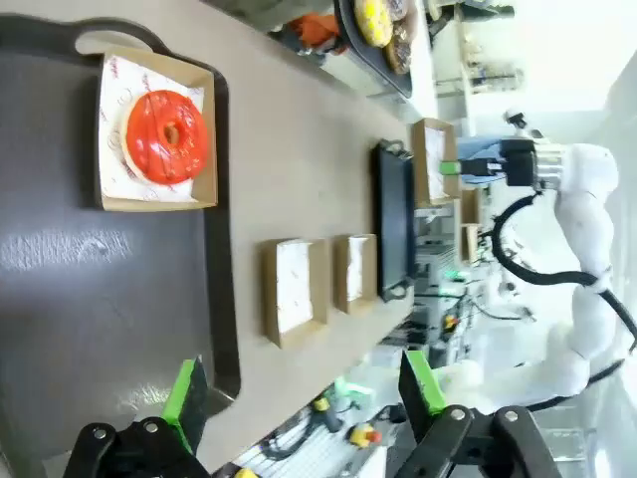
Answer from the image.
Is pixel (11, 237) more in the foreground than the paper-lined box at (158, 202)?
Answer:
yes
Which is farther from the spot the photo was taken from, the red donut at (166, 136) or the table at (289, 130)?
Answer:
table
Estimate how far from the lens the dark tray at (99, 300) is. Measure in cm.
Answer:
28.0
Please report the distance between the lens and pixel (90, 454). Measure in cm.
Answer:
7.0
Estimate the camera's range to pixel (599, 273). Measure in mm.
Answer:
521
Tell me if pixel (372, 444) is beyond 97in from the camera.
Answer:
no
